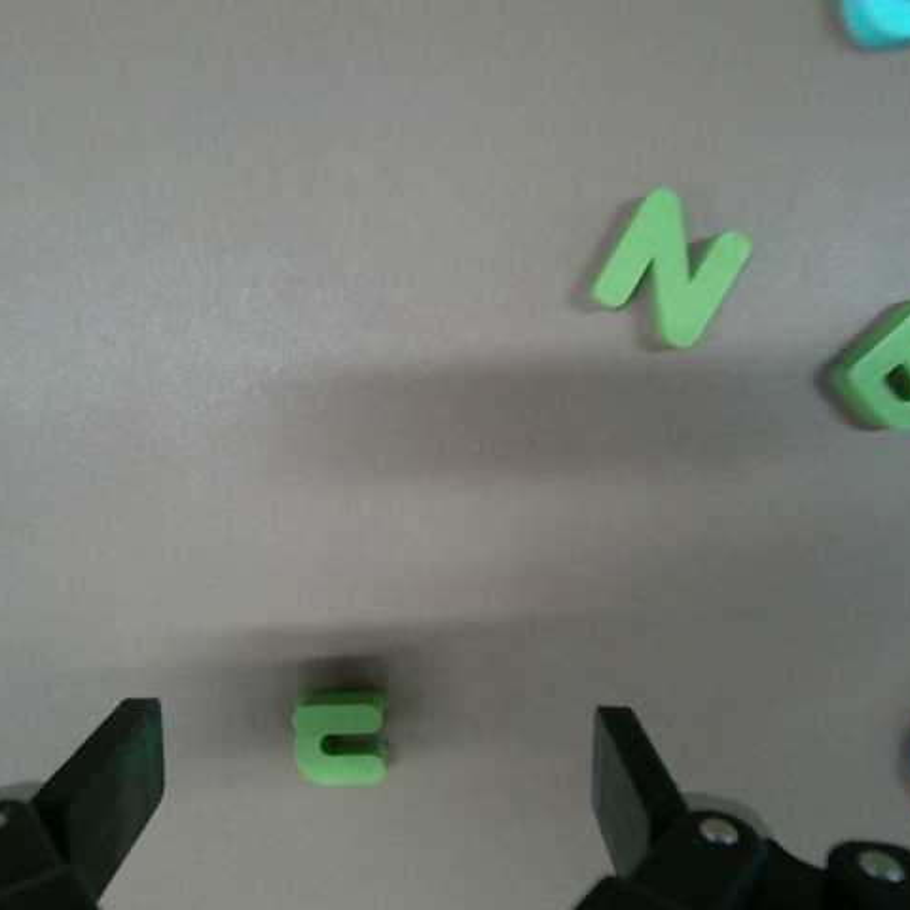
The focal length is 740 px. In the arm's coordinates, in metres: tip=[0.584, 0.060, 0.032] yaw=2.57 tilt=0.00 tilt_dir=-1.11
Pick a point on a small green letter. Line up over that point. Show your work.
Small green letter: pixel (893, 378)
Where the gripper would land: (387, 677)
Error right in the image ≈ 0.134 m
Error up in the image ≈ 0.079 m
Image right, in the arm's axes = (cos(yaw), sin(yaw)) = (cos(2.57), sin(2.57)) = (-0.841, 0.541)
Image up, in the arm's axes = (-sin(yaw), cos(yaw)) = (-0.541, -0.841)
Move = error right × image right + error up × image up = 0.134 × (-0.841, 0.541) + 0.079 × (-0.541, -0.841) = (-0.155, 0.006) m
Target = tip + move = (0.584, 0.060) + (-0.155, 0.006) = (0.429, 0.066) m
Length of the move = √((-0.155)² + 0.006²) = 0.155 m
Lined up before the move (within 0.02 m)? 0.155 ≥ 0.02, so no
